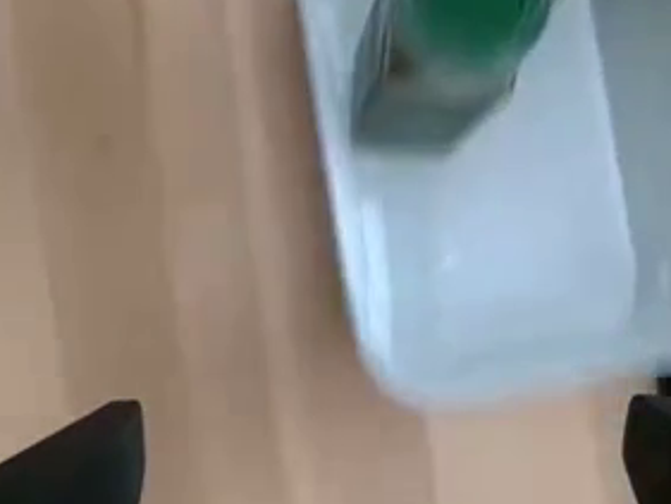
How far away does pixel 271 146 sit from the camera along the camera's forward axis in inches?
12.67

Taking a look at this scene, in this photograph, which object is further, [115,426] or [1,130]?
[1,130]

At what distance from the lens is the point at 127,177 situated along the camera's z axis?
1.030 feet

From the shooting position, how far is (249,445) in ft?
1.01

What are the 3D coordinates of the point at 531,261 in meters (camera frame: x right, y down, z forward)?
(0.080, 0.004, 0.325)

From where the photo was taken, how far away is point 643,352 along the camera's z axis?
0.25 m

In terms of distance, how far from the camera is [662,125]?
12.58 inches

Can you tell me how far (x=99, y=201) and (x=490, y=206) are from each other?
160 mm

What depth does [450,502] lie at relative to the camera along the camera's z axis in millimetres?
314

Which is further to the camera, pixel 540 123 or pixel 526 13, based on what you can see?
pixel 540 123

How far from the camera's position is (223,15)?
325 mm

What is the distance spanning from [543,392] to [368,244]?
9.5 centimetres

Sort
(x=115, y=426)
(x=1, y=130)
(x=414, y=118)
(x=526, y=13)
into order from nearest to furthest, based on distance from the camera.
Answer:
(x=115, y=426), (x=526, y=13), (x=414, y=118), (x=1, y=130)

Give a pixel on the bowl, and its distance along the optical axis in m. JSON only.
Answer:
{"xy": [591, 287], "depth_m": 0.325}

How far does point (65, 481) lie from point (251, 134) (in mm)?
253

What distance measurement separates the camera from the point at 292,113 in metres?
0.32

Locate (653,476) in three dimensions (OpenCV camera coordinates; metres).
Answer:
(0.041, 0.029, 0.099)

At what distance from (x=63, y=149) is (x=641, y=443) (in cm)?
26.6
